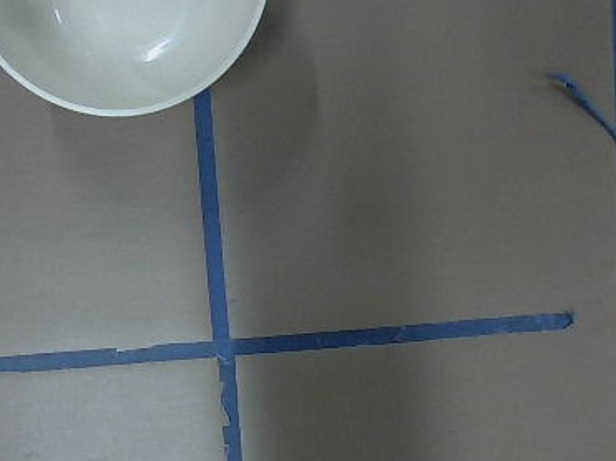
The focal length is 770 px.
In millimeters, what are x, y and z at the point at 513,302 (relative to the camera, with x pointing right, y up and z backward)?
(121, -43, -461)

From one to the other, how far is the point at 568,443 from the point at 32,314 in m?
0.328

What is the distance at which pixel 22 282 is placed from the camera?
0.440m

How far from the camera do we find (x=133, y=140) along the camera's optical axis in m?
0.443

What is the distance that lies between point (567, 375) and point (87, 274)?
0.290 metres

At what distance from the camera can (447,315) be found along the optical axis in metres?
0.459

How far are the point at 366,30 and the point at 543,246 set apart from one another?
163 mm

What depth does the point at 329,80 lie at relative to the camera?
17.70 inches

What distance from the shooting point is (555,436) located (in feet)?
1.530

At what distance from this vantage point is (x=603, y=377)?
18.38 inches

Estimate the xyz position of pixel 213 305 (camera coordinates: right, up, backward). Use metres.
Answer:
(-0.056, -0.045, -0.449)

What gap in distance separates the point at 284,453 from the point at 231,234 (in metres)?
0.135

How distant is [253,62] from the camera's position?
1.464 ft

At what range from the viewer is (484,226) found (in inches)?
18.06

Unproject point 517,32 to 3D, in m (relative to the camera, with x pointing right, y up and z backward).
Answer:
(0.120, 0.114, -0.457)

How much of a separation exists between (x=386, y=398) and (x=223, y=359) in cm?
10.0

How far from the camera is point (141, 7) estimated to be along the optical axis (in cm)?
43.2

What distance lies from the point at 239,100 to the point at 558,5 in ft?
0.629
